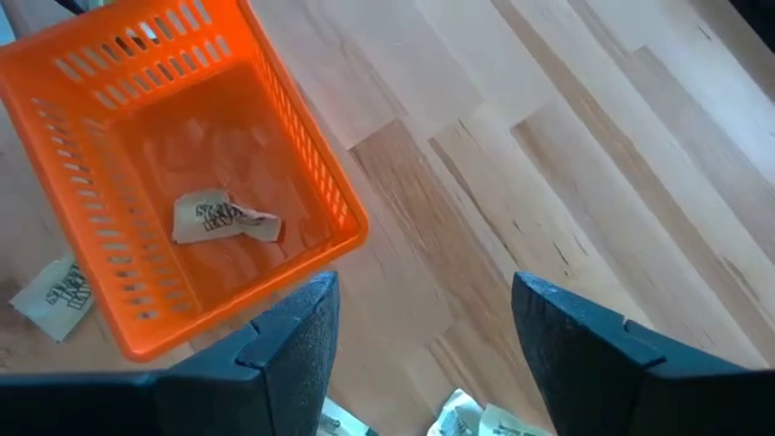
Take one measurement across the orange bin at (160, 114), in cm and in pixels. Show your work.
Actual span ≈ 11.2 cm
Edges: (57, 212), (299, 95)
Span in pixels = √((299 − 57)² + (212 − 95)²) = 269 px
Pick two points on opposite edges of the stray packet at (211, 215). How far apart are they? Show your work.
Actual span ≈ 5.2 cm
Edges: (174, 216), (271, 215)
Span in pixels = √((271 − 174)² + (216 − 215)²) = 97 px
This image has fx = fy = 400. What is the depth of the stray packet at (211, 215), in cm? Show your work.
Distance = focal length × actual span ÷ span in pixels = 400 × 5.2 ÷ 97 = 21.4 cm
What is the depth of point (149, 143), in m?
0.227
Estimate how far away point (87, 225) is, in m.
0.171
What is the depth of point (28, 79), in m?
0.181
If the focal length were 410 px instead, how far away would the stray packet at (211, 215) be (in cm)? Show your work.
Distance = focal length × actual span ÷ span in pixels = 410 × 5.2 ÷ 97 = 22.0 cm
